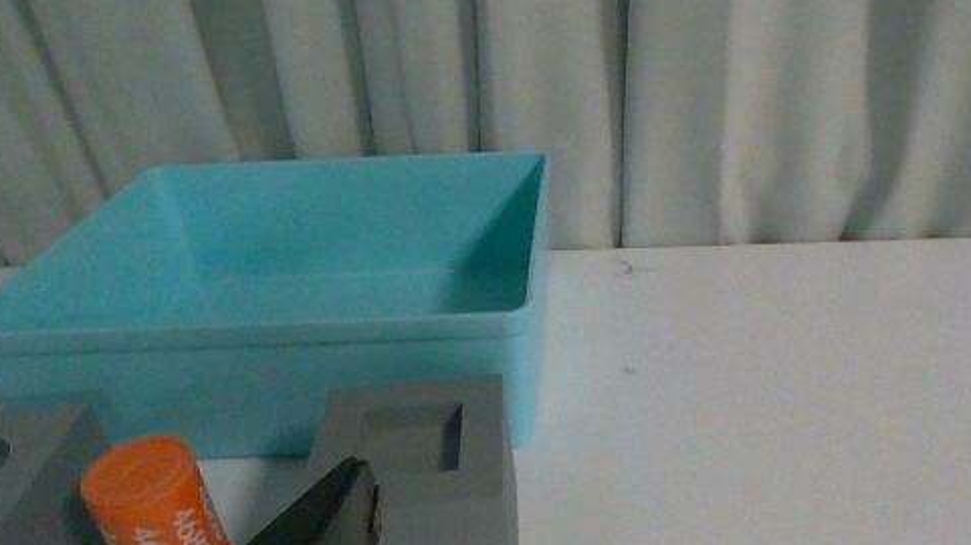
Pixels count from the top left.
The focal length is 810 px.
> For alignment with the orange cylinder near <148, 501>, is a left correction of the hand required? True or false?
True
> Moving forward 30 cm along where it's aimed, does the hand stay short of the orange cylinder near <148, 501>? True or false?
False
